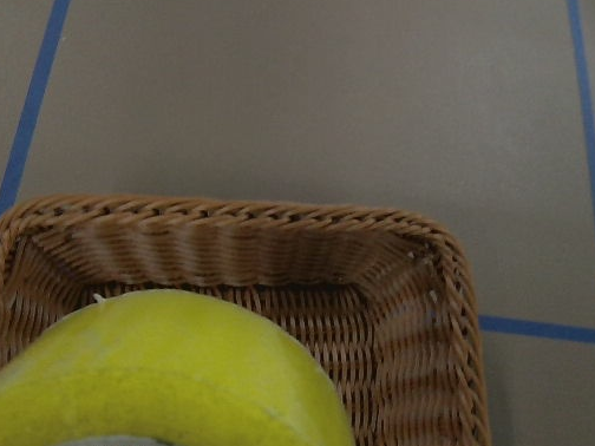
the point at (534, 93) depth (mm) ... 425
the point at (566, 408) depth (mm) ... 354
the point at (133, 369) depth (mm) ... 108
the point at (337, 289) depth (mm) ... 331
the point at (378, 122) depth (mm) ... 391
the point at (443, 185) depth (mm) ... 385
